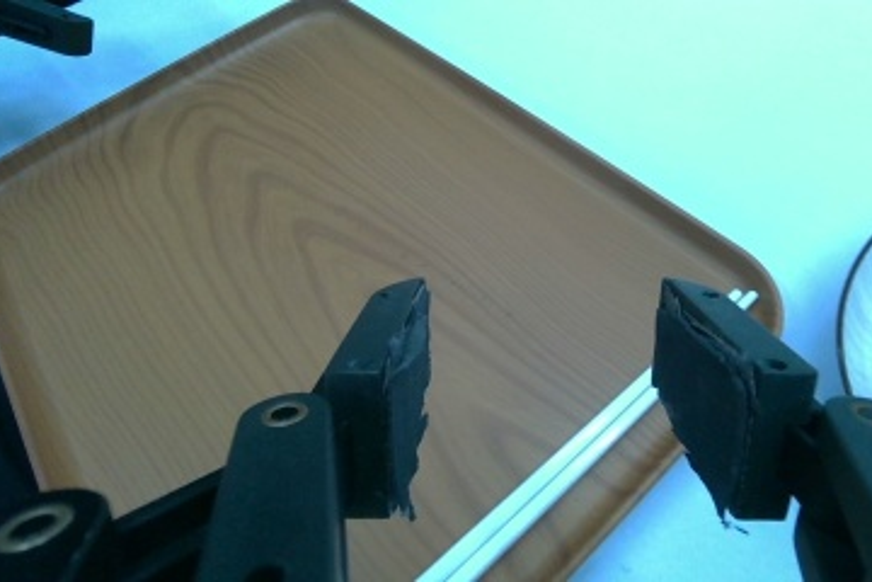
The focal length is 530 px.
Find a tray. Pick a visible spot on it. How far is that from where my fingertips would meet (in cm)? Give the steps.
Where the fingertips would meet: at (539, 321), depth: about 11.2 cm
Tray: at (308, 170), depth: about 28.6 cm
Forward = object depth - fingertip depth = 28.6 - 11.2 = 17.4 cm
Right of the fingertips: about -11.2 cm
Down from the fingertips: about -7.1 cm
Total distance = sqrt(forward^2 + right^2 + down^2) = sqrt(17.4^2 + (-11.2)^2 + (-7.1)^2) = 21.9 cm
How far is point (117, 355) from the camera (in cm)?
23.9
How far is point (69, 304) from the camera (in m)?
0.259
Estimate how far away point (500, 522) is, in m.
0.182
